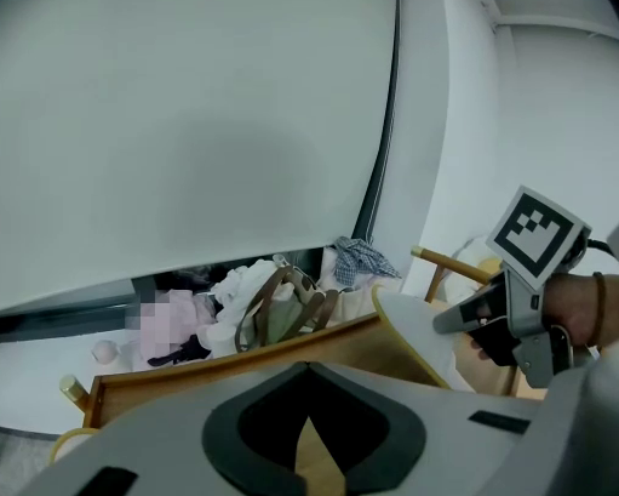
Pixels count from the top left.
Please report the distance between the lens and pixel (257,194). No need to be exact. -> The camera is 55 cm from pixel (257,194).
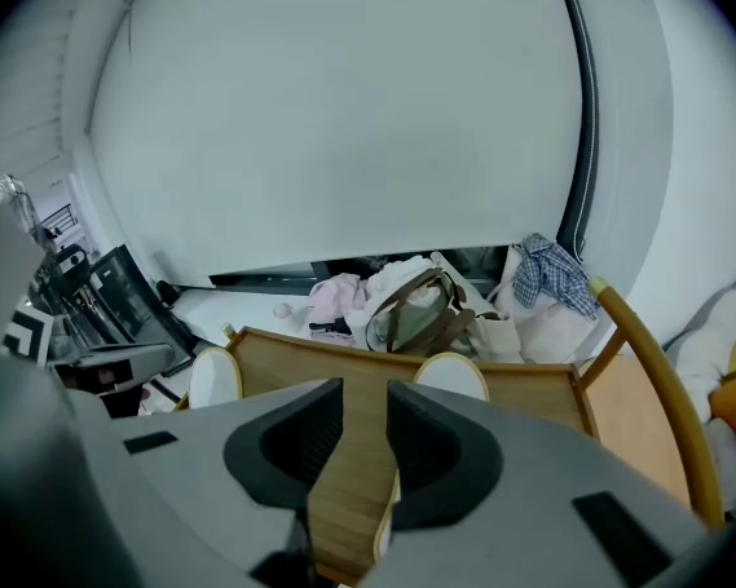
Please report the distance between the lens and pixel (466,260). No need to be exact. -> The camera is 81 cm from pixel (466,260).
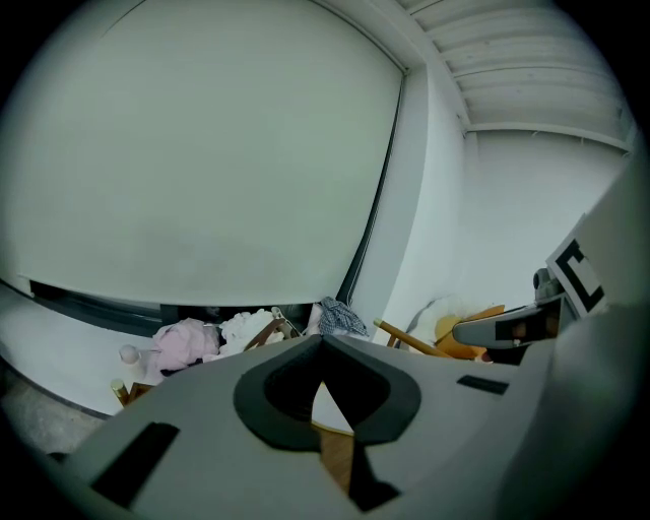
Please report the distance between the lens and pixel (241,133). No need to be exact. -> The camera is 40 cm from pixel (241,133).
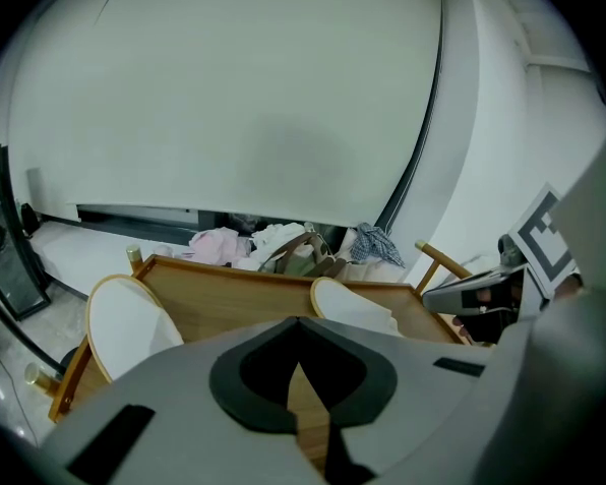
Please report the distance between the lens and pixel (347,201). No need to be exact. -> The camera is 71 cm from pixel (347,201).
